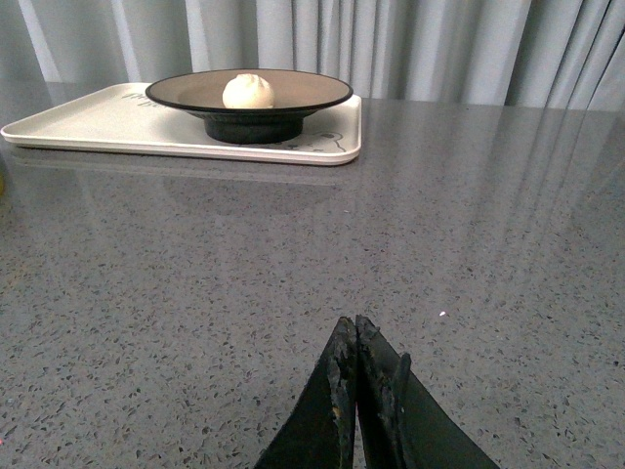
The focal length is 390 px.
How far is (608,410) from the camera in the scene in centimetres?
15.9

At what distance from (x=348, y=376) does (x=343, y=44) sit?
619 mm

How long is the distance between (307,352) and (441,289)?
0.298 feet

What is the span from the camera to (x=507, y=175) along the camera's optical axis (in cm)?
37.1

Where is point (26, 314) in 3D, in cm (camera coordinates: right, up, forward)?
(-14.7, -3.9, 19.8)

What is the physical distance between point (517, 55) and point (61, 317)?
678mm

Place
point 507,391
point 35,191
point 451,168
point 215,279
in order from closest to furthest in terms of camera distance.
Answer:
point 507,391 < point 215,279 < point 35,191 < point 451,168

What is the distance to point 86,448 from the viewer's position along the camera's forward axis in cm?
14.0

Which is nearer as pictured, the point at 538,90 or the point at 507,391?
the point at 507,391

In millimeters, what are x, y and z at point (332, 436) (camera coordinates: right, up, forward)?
(3, -31, 61)

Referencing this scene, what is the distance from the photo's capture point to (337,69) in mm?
622

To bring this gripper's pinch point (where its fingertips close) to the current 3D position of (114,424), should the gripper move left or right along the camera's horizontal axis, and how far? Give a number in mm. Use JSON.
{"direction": "left", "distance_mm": 84}

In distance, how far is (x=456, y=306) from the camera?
0.693ft

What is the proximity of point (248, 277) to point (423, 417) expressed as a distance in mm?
172

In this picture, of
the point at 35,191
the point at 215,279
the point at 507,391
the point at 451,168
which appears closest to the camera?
the point at 507,391

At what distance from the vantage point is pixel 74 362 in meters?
0.173

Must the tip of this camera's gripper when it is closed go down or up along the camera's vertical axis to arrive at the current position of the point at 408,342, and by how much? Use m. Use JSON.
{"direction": "down", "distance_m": 0.028}

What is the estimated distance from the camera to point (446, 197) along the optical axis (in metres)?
0.326

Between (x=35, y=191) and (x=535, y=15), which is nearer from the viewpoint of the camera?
(x=35, y=191)

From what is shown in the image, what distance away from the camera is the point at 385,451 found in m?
0.071

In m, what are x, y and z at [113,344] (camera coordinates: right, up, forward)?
(-0.094, -0.049, 0.182)

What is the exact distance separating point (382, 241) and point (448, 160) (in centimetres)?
18.4

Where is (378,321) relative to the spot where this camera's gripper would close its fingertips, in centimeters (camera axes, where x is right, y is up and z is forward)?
(2.6, -2.0, 9.9)

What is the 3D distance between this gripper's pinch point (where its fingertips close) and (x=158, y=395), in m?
0.102

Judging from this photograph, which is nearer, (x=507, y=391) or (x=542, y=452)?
(x=542, y=452)

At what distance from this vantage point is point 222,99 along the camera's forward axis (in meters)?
0.479

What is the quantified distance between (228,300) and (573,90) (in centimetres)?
64.7
